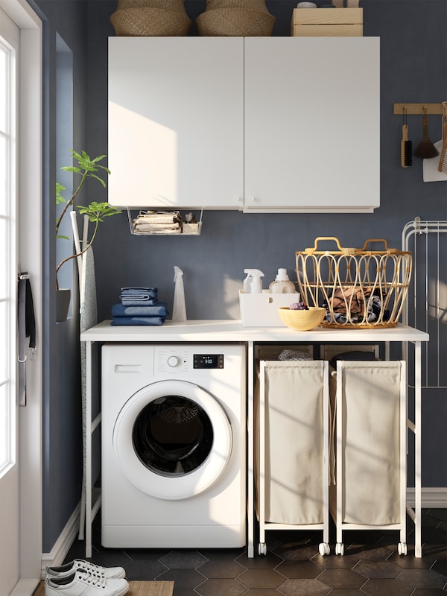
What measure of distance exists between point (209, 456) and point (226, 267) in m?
1.03

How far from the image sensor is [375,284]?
261 cm

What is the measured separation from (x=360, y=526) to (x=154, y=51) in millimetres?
2320

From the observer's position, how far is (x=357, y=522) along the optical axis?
255 centimetres

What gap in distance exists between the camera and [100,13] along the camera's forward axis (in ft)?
10.00

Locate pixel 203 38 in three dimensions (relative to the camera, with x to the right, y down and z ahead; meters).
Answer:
(-0.10, -1.20, 2.74)

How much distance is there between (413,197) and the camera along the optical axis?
310 centimetres

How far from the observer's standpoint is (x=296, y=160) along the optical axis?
2.74 m

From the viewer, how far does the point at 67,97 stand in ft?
9.16

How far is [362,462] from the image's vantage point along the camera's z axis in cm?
253

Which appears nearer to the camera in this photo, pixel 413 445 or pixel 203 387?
pixel 203 387

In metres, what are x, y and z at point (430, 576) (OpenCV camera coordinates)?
(0.84, 1.13, 2.39)

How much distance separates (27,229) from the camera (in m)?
2.23

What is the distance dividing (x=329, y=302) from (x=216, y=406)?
712 mm

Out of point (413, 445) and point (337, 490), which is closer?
point (337, 490)

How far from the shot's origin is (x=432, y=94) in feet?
10.1

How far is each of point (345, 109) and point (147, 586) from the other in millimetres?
2206

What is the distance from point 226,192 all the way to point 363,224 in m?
0.81

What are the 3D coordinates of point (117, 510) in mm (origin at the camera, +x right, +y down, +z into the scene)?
(-461, 923, 2561)

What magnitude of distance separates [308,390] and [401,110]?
1.57m

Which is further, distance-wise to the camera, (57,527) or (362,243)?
(362,243)
